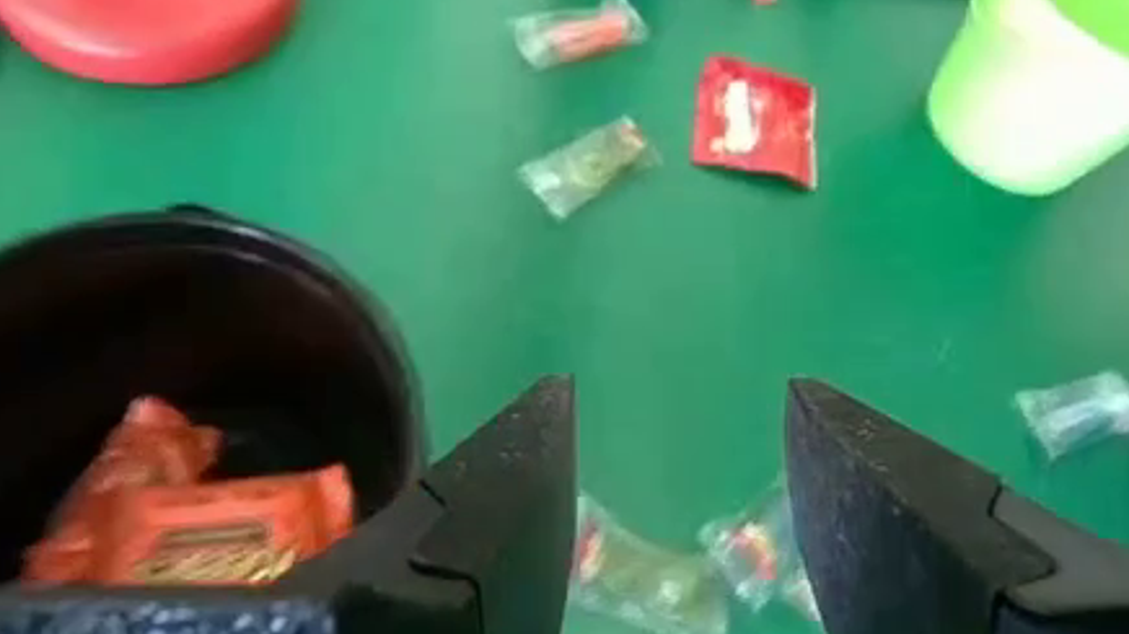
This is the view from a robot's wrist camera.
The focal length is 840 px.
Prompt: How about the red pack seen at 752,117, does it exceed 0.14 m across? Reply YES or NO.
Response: NO.

